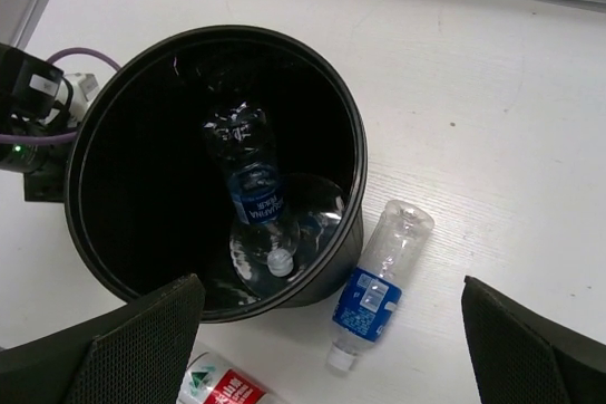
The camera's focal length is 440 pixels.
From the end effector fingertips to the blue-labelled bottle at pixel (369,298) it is 0.353m.
